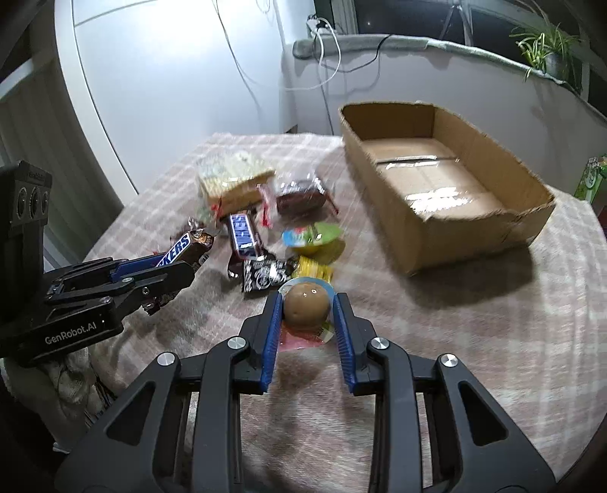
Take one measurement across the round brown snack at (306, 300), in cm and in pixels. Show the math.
True size ≈ 2.6 cm
Endpoints: (306, 282), (306, 330)
Apparent size = 330 − 282 = 48 px
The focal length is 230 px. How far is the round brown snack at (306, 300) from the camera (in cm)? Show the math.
Distance from the camera = focal length × true size ÷ apparent size = 230 × 2.6 ÷ 48 = 12.5 cm
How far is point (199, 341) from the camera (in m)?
0.149
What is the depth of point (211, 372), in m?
0.062
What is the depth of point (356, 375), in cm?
6.7
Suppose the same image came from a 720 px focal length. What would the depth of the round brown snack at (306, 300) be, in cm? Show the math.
Distance from the camera = focal length × true size ÷ apparent size = 720 × 2.6 ÷ 48 = 39.0 cm
